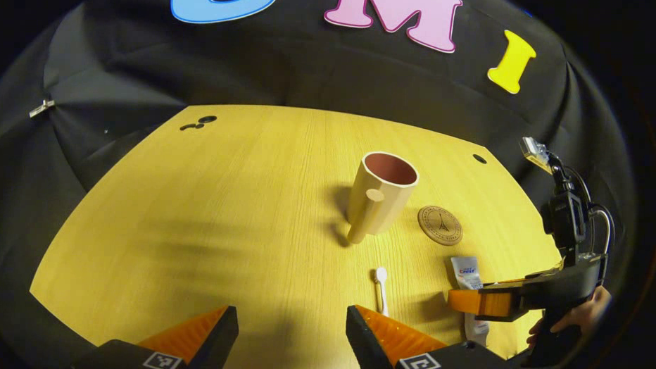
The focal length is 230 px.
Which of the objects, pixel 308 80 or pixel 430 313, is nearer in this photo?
pixel 430 313

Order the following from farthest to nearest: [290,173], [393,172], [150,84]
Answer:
[150,84], [290,173], [393,172]

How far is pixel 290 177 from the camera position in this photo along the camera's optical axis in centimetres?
38.2

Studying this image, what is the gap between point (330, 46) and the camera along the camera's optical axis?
0.492 meters

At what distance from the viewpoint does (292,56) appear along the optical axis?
0.517m

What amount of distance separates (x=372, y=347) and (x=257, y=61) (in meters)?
0.688

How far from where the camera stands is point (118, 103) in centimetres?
45.0

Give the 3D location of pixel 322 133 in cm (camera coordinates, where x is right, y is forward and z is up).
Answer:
(-1.2, 53.6, 14.1)

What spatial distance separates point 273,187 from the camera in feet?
1.166

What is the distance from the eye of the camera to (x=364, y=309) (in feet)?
0.430

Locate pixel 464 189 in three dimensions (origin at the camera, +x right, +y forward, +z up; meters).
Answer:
(0.322, 0.459, -0.001)

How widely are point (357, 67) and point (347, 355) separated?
2.234 feet

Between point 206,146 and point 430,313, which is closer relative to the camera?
point 430,313

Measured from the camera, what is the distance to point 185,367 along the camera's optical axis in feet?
0.150

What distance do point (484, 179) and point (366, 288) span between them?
50.6 centimetres

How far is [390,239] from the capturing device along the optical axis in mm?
310

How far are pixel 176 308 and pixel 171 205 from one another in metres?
0.185

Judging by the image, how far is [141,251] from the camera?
216 mm

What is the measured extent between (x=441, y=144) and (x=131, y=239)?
78.4 cm

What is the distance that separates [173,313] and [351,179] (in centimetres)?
35.9

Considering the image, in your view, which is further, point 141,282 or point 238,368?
point 141,282

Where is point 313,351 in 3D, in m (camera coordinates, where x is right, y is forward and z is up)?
(-0.007, 0.169, -0.189)

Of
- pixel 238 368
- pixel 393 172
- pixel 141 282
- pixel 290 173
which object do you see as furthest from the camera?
pixel 290 173
